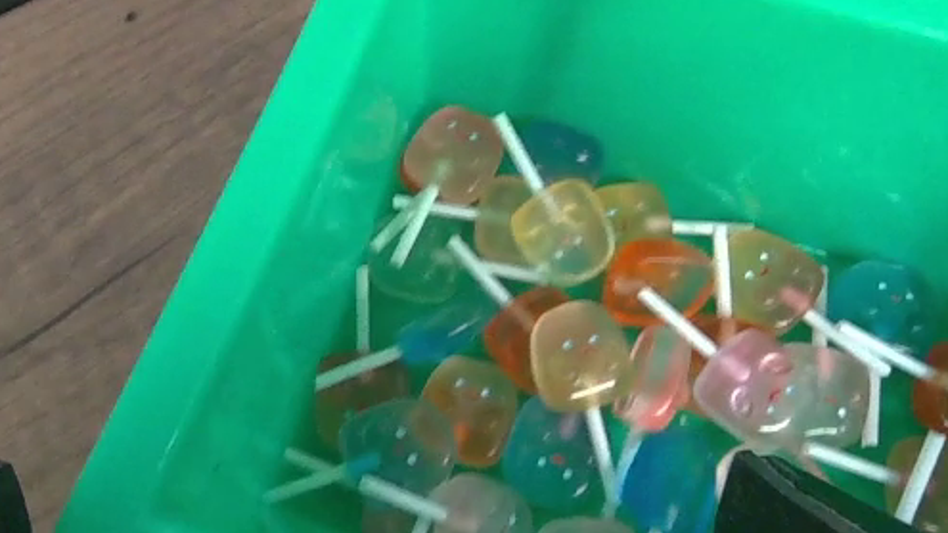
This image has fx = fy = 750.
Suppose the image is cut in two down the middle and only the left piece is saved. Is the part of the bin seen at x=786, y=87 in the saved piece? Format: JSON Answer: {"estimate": "no"}
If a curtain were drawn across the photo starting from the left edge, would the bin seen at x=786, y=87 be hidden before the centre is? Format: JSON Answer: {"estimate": "no"}
